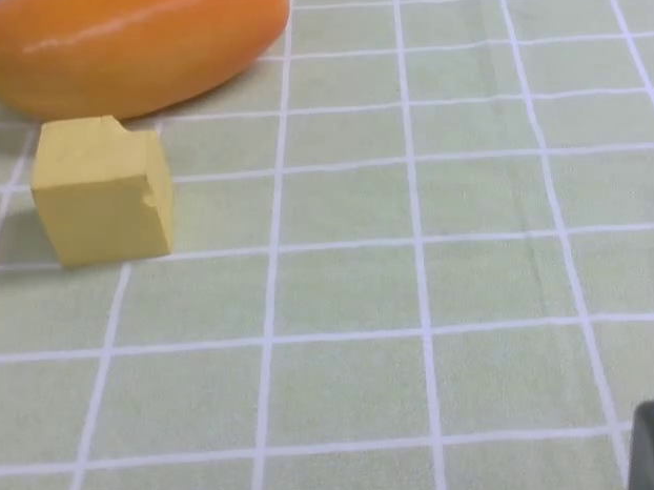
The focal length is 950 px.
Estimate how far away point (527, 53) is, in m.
0.396
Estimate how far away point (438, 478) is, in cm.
25.2
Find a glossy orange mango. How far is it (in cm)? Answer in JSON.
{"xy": [116, 38], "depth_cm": 34.8}
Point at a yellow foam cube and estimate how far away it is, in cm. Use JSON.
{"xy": [102, 185], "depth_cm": 29.6}
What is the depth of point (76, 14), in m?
0.348
